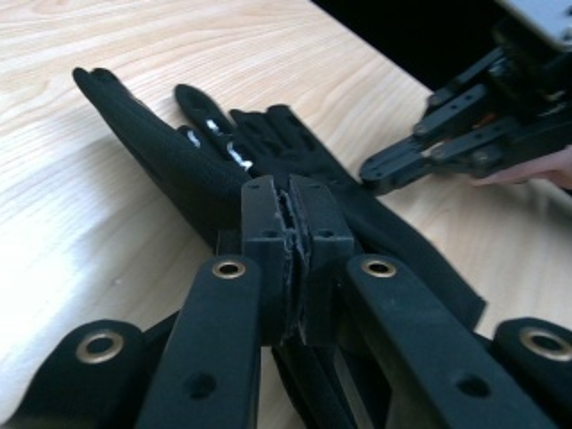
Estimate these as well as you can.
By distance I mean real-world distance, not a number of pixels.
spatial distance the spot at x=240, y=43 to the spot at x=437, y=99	16.2 centimeters
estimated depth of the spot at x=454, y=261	27.1 centimeters
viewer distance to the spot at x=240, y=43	31.9 centimeters
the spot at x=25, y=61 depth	21.7 centimeters
